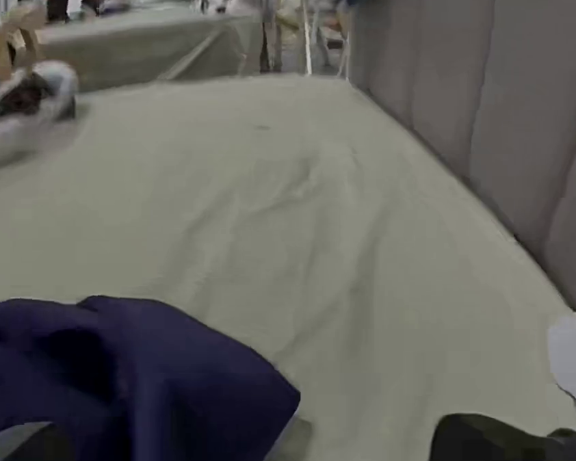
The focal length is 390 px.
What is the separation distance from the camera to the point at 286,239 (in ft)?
1.21

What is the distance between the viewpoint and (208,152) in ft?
1.69

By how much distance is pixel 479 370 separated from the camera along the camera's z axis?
0.26 metres

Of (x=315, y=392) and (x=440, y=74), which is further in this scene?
(x=440, y=74)

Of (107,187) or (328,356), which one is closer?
(328,356)

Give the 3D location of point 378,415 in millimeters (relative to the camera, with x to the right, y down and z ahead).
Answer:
(60, 118, 229)

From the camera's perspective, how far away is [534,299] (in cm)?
31.5

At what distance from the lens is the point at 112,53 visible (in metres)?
1.59

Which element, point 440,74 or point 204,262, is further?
point 440,74

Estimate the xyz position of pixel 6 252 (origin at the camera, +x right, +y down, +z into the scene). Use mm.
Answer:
(-290, 21, 332)

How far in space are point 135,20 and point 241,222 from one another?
1903mm

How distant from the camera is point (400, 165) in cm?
50.4

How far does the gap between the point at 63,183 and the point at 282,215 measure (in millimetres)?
288

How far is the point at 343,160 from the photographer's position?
0.51 metres

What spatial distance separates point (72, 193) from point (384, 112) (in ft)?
1.74

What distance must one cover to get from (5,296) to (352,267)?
1.035 feet

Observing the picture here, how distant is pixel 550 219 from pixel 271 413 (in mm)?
316

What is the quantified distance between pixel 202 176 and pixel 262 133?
0.495 feet

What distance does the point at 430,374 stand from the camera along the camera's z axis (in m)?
0.26

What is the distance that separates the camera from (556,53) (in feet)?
0.93

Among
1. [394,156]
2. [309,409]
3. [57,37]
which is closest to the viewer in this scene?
[309,409]

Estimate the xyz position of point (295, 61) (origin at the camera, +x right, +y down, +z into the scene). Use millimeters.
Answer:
(59, -980, 2129)

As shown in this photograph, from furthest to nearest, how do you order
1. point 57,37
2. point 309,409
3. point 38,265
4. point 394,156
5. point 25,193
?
point 57,37, point 394,156, point 25,193, point 38,265, point 309,409
